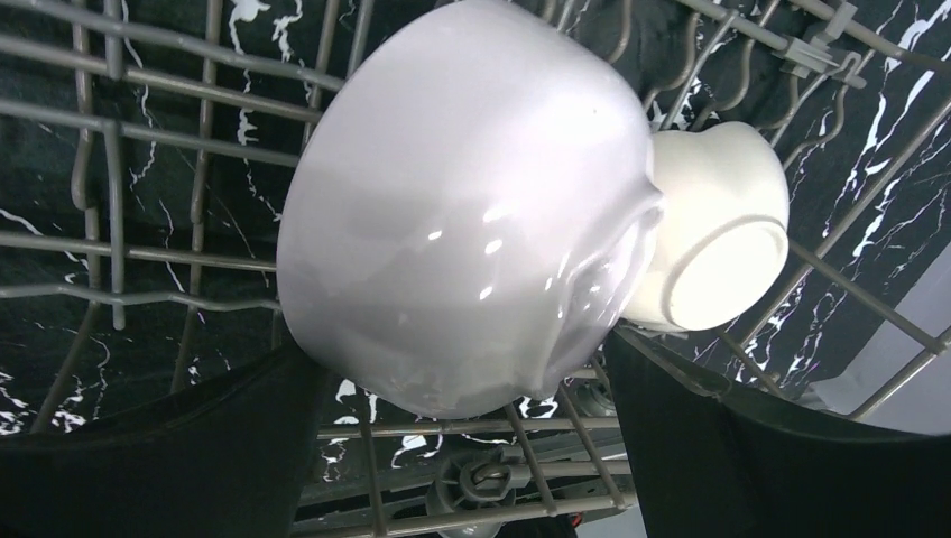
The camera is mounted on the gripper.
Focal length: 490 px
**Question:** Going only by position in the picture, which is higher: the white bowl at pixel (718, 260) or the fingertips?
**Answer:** The white bowl at pixel (718, 260).

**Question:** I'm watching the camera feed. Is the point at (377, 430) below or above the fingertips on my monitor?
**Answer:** Below.

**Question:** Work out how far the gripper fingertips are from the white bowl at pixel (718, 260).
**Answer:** 9.6 centimetres.

